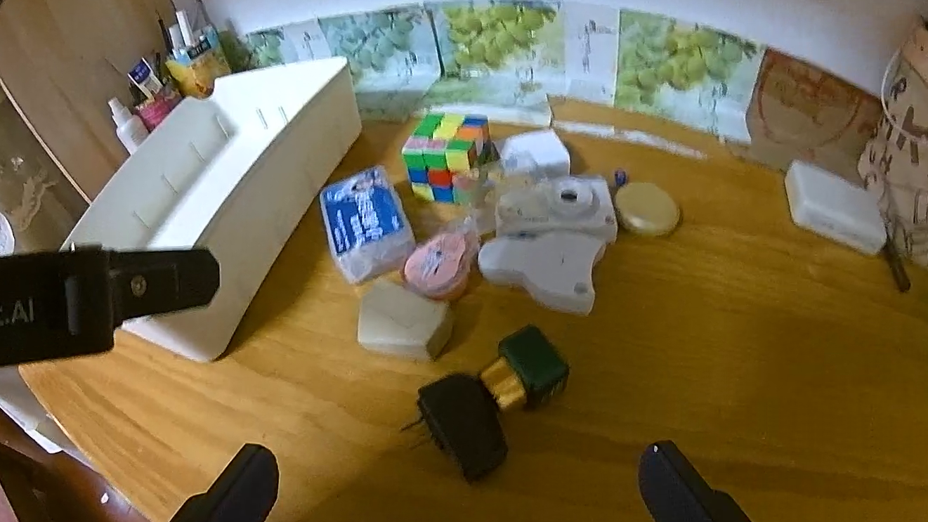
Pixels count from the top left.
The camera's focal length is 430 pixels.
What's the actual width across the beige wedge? Somewhere near 4.3 centimetres.
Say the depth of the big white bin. Approximately 32.4 centimetres.
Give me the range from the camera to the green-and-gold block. The camera is 22.9 centimetres from the green-and-gold block.
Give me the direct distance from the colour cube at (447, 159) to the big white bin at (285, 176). ~13.5 centimetres
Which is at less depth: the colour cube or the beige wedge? Pretty sure it's the beige wedge.
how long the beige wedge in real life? 6.3 centimetres or so.
